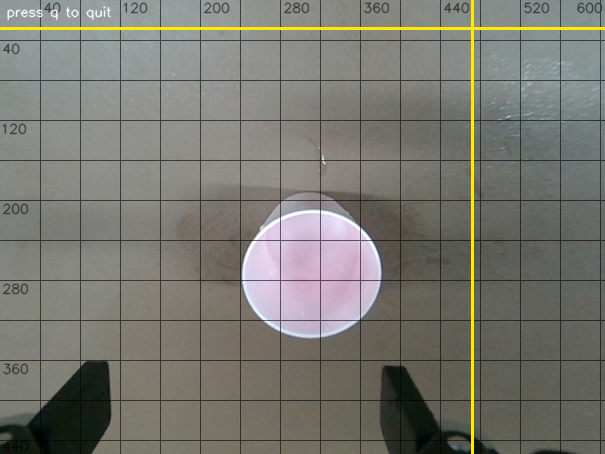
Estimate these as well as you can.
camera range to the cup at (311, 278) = 34 cm.
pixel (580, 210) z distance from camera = 33 cm.
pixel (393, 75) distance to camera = 30 cm.
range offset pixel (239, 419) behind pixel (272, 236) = 6 cm.
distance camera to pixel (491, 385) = 38 cm.
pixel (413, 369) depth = 38 cm.
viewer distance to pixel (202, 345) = 37 cm.
